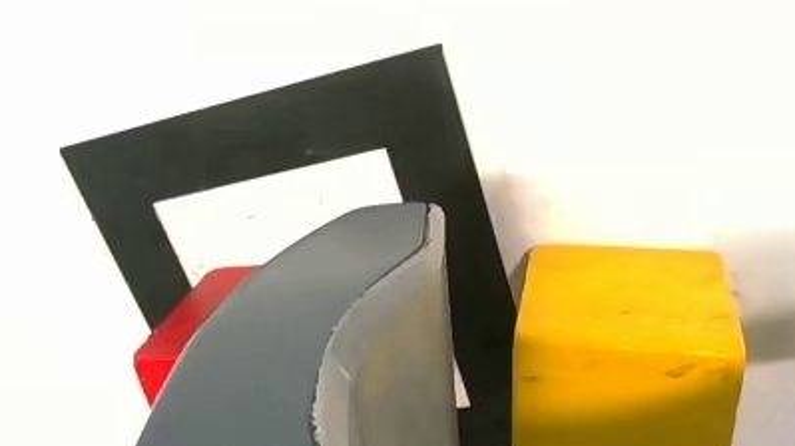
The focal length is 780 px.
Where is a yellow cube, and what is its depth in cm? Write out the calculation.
Location: (626, 377)
Endpoints: (512, 380), (741, 385)
Span in pixels = √((741 - 512)² + (385 - 380)²) = 229 px
Actual span ≈ 4.0 cm
Distance from the camera = focal length · actual span / span in pixels = 780 · 4.0 / 229 = 13.6 cm
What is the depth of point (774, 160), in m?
0.153
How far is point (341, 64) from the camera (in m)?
0.162
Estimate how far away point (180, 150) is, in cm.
17.8
